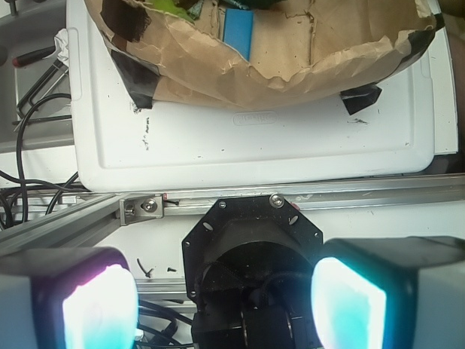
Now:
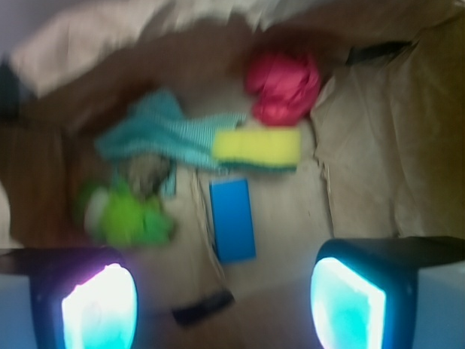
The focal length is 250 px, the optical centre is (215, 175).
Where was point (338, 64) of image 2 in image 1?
out of view
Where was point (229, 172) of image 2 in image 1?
[241, 7]
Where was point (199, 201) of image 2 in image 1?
[215, 24]
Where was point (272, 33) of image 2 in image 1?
out of view
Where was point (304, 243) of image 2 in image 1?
[286, 77]
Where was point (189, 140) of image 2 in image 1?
out of view
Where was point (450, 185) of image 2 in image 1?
[396, 24]
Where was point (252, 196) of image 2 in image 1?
[255, 34]
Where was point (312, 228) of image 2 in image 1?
[295, 68]
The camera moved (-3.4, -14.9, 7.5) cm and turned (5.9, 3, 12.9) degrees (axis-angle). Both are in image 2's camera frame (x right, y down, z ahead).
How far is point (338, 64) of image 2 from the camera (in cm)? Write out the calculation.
Match in image 1: out of view, so can't triangulate
Depth by eye ~ 20.1 cm
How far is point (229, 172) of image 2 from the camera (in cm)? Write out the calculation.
Match in image 1: (241, 7)
Lens distortion: too large to triangulate
Depth by eye ~ 20.3 cm
